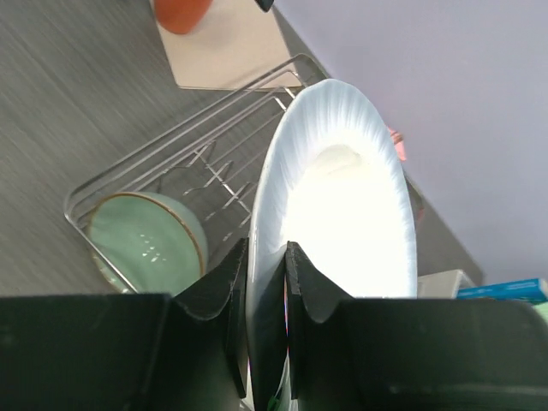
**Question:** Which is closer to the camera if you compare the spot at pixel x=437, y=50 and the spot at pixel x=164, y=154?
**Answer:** The spot at pixel x=164, y=154.

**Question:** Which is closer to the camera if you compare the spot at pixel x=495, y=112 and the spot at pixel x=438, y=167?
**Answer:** The spot at pixel x=495, y=112.

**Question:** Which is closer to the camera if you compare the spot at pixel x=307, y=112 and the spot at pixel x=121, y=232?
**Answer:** The spot at pixel x=307, y=112.

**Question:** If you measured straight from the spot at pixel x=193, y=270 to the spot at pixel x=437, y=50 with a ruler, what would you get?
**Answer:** Approximately 0.559 meters.

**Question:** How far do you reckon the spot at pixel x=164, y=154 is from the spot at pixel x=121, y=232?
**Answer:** Approximately 0.156 meters.

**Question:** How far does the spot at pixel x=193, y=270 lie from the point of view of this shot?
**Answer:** Approximately 0.308 meters.

